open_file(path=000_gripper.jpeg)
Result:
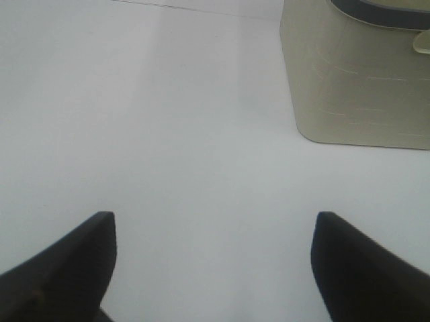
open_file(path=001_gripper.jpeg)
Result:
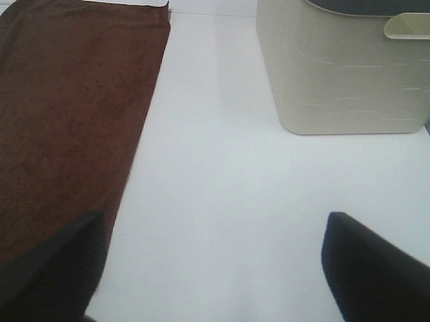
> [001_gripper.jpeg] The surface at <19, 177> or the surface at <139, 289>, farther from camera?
The surface at <19, 177>.
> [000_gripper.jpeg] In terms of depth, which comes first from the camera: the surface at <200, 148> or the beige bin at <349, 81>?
The beige bin at <349, 81>.
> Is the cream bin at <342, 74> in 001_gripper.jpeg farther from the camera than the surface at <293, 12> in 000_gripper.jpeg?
No.
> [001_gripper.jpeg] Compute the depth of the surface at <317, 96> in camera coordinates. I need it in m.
0.390 m.
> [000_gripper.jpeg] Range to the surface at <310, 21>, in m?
0.382 m.
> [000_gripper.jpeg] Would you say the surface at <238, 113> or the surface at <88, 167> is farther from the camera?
The surface at <238, 113>.
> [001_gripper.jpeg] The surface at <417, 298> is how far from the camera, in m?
0.069 m.
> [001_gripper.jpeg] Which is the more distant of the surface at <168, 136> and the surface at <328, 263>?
The surface at <168, 136>.
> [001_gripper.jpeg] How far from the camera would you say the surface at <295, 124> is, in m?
0.437 m.
